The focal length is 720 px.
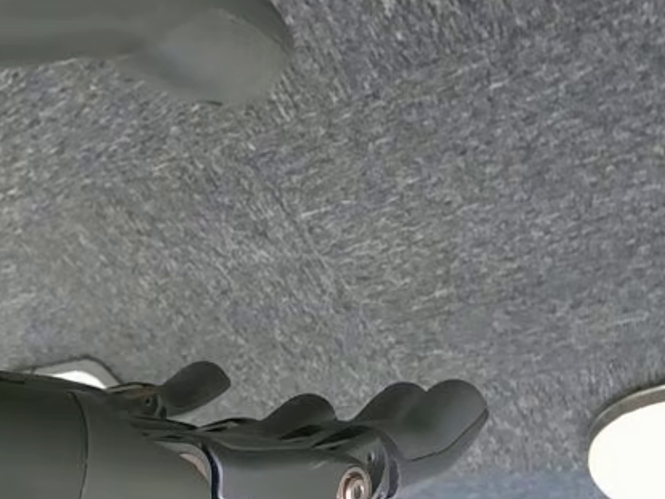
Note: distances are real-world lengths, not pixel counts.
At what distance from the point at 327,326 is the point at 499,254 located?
0.994ft

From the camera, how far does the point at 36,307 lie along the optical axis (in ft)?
4.193

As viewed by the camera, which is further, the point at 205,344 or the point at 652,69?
the point at 205,344

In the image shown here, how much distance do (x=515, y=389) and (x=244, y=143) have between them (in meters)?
0.531

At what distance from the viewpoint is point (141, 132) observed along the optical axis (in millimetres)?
940

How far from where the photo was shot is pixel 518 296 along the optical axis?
94.0 centimetres

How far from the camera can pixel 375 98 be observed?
811 mm

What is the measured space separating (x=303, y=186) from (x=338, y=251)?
0.359ft

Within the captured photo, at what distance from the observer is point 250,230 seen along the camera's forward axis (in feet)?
3.276

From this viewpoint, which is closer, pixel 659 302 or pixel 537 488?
pixel 659 302

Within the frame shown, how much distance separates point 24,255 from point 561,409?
2.941 ft

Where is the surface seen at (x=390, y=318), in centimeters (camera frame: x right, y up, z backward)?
(8.2, -10.0, -103.6)

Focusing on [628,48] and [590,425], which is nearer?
[628,48]

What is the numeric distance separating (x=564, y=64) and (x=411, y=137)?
0.183 m

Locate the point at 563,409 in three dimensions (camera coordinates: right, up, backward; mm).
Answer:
(337, -236, -1060)

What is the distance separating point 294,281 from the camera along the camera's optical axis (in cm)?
104.1

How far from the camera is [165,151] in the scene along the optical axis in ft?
3.115

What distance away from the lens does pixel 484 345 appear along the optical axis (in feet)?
3.348

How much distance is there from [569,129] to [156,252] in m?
0.621

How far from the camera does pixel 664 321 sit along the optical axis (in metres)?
0.898

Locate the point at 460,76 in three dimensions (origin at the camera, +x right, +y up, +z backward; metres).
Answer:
(0.133, 0.181, -0.766)
